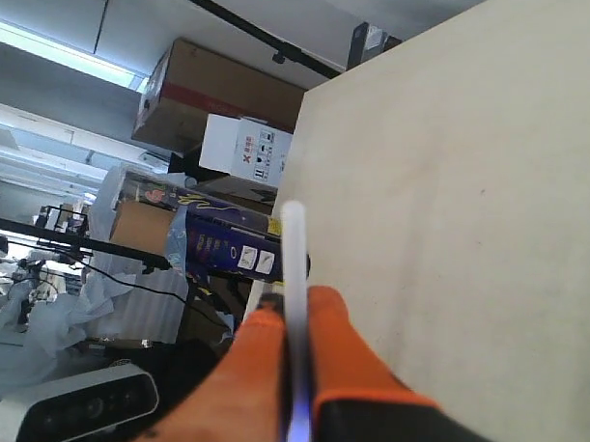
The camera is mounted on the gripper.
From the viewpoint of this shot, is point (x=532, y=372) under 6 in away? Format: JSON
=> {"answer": false}
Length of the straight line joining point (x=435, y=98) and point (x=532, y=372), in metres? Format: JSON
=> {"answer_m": 0.337}
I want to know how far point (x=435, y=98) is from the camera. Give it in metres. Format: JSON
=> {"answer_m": 0.579}
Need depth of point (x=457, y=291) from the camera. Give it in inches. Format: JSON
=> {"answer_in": 18.0}
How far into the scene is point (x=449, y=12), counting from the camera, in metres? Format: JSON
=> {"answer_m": 0.674}
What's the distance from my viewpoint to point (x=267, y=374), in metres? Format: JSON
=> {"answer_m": 0.080}
